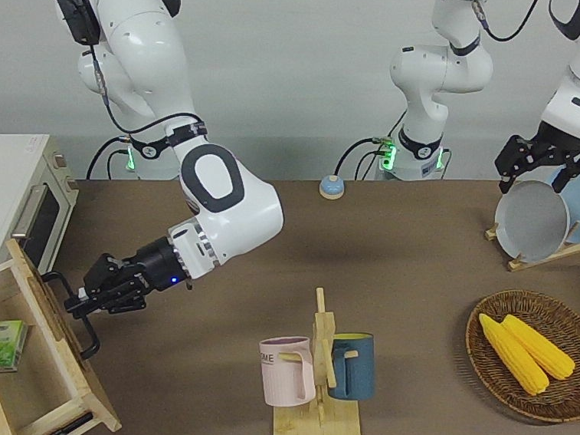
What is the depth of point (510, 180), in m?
0.753
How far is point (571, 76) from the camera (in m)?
0.608
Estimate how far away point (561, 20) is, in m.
0.610
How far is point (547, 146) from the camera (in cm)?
69.5
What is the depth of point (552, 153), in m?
0.702
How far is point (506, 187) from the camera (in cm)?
76.5
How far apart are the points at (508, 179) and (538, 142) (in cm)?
7.8
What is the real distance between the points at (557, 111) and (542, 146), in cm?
10.3
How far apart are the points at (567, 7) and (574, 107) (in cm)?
12.9
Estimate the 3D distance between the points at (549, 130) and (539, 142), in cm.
2.6
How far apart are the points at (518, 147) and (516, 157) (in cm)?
1.9
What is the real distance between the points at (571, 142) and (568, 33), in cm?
14.2
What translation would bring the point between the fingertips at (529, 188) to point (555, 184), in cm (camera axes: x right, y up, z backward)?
4.3, 0.6, 0.1
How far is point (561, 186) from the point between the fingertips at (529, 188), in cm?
4.9
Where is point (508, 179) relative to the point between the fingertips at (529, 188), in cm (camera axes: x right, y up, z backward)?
-4.8, 0.9, 3.0
